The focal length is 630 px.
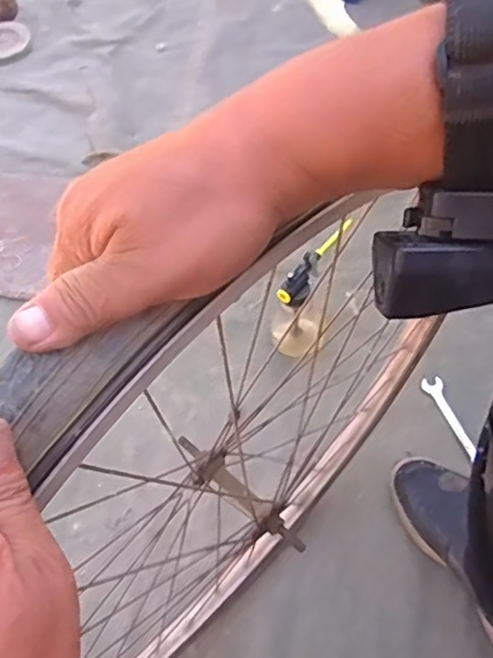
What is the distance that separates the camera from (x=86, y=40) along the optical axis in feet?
4.39

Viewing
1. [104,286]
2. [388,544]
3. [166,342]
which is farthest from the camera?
[388,544]

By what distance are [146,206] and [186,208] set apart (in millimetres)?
14

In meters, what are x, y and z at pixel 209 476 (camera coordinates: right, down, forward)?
(-0.032, 0.126, 0.529)

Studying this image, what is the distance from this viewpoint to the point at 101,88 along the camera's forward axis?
4.090ft

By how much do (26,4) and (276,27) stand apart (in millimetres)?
561

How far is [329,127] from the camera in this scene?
0.21 metres

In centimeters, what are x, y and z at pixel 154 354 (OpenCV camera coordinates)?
(-3.8, 1.1, 25.5)

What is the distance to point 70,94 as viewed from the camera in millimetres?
1243

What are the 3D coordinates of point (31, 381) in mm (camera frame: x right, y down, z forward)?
(-82, 20, 235)

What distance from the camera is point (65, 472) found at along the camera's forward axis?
0.25 m

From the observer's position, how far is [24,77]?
1.28m

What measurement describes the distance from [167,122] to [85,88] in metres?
0.20

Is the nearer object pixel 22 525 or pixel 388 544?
pixel 22 525

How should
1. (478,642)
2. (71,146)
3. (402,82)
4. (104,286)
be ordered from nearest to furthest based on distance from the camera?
(402,82) < (104,286) < (478,642) < (71,146)

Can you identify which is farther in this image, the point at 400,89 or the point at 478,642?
the point at 478,642

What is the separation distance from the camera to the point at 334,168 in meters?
0.22

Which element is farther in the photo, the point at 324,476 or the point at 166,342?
the point at 324,476

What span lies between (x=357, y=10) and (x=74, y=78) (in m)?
0.58

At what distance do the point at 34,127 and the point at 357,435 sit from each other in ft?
2.85

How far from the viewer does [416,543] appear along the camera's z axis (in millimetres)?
779

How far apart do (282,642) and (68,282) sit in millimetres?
655

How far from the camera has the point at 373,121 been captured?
20.9 centimetres
